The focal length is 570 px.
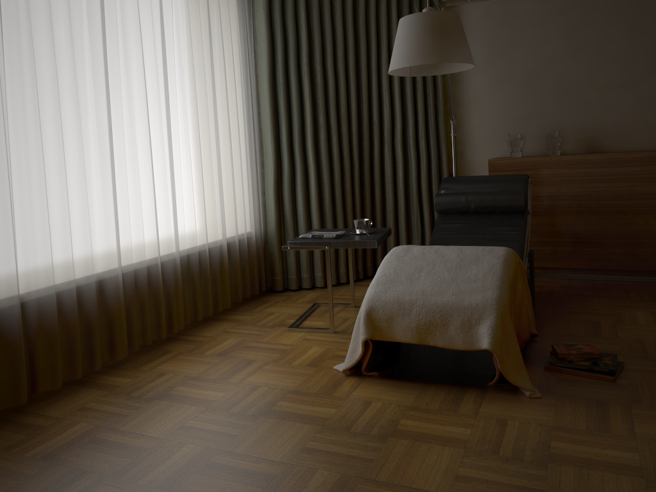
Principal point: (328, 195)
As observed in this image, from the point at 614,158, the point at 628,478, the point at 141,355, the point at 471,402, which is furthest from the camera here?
the point at 614,158

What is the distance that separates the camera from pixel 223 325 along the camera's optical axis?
136 inches

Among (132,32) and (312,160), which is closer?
(132,32)

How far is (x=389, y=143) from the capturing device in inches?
176

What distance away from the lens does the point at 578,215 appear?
4.03 m

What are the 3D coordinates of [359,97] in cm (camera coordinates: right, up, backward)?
(24, 76, -439)

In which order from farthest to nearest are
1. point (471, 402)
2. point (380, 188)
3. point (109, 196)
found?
1. point (380, 188)
2. point (109, 196)
3. point (471, 402)

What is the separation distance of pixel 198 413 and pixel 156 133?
1.56 m

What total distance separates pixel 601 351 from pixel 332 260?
2037 mm

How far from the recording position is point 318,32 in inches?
163

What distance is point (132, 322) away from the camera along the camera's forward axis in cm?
293

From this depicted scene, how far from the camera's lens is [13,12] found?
2.35 meters

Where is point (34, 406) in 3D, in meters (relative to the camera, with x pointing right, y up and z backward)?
(-1.25, -0.90, -2.41)

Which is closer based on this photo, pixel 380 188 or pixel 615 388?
pixel 615 388

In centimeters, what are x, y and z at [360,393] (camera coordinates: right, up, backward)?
(14, -83, -235)

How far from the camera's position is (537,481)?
1674mm

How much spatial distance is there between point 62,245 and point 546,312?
104 inches

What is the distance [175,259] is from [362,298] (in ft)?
4.39

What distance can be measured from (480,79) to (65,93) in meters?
3.24

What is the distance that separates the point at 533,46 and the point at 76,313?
3765 millimetres

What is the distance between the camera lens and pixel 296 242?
3211 mm

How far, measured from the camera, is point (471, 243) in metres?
3.43

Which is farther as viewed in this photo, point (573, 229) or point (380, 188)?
point (380, 188)
